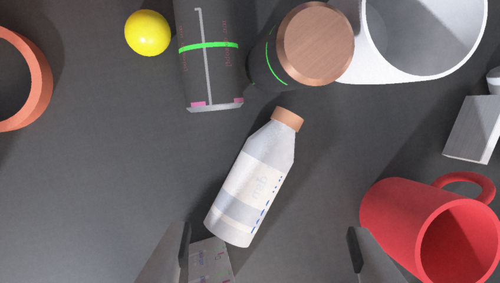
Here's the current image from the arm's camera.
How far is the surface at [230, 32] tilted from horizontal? Approximately 46°
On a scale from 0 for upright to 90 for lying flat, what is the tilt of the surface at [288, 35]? Approximately 90°
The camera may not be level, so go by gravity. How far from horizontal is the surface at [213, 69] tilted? Approximately 1°
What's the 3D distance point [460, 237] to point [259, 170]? Approximately 0.211 m
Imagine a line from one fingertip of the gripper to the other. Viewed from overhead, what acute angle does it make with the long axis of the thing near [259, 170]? Approximately 64°
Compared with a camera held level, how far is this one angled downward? Approximately 79°
